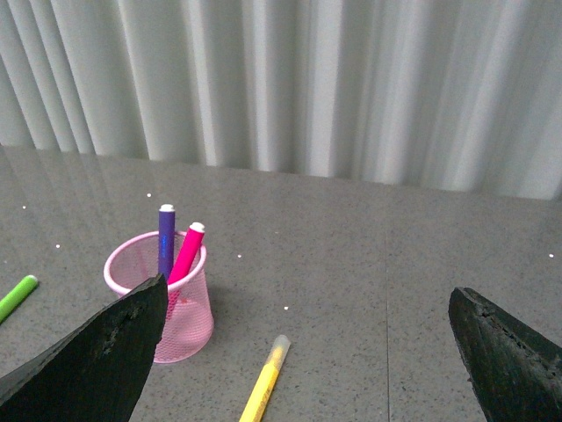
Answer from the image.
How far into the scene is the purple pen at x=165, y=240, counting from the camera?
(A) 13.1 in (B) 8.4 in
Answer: A
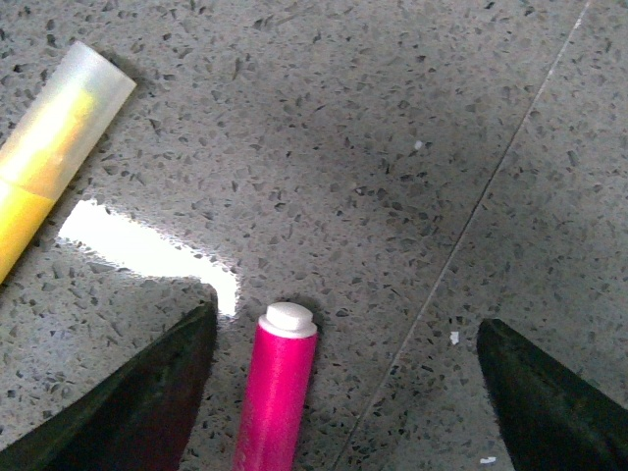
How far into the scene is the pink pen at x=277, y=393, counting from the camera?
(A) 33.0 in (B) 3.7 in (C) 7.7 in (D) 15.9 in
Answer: B
